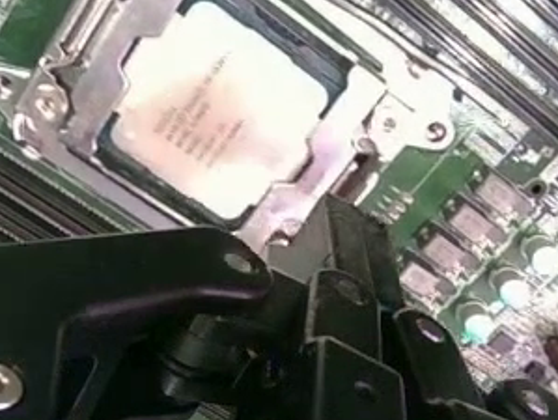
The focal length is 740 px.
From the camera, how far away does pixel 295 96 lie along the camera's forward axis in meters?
0.18

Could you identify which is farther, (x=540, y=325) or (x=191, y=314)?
(x=540, y=325)

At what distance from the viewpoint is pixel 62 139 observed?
189 mm

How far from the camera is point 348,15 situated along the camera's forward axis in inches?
7.09

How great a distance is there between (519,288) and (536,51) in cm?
6.3

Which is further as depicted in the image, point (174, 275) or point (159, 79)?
point (159, 79)

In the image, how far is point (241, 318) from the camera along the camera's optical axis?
4.25 inches

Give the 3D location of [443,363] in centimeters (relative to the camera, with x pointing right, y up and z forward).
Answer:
(2.6, -2.4, 11.5)

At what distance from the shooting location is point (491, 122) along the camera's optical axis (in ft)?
0.63

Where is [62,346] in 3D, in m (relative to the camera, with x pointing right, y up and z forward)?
(-0.024, -0.015, 0.080)

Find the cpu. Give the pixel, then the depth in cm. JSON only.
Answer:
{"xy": [230, 98], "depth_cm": 18.3}

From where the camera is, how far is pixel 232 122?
0.18 m

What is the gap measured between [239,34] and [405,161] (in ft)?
0.18

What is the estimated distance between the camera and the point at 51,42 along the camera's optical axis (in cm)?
18.2

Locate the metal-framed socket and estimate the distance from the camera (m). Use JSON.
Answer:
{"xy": [55, 116], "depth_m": 0.187}

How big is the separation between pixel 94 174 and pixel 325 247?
8.5cm

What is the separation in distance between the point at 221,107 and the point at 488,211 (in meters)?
0.07

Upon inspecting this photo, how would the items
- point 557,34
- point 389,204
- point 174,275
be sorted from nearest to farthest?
point 174,275
point 557,34
point 389,204

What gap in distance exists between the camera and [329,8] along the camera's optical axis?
0.18 metres
